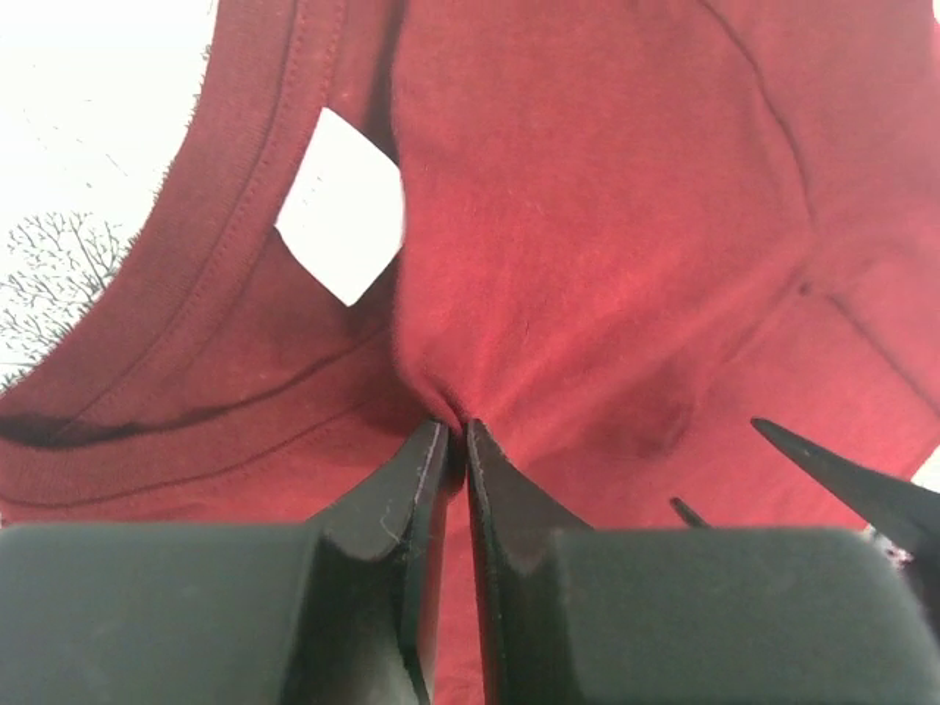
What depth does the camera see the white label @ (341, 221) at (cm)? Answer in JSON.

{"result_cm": 14.8}

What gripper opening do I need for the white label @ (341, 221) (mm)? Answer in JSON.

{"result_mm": 34}

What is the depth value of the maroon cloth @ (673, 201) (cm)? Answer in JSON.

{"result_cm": 20.0}

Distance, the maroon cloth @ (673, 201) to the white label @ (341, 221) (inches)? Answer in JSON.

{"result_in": 4.7}

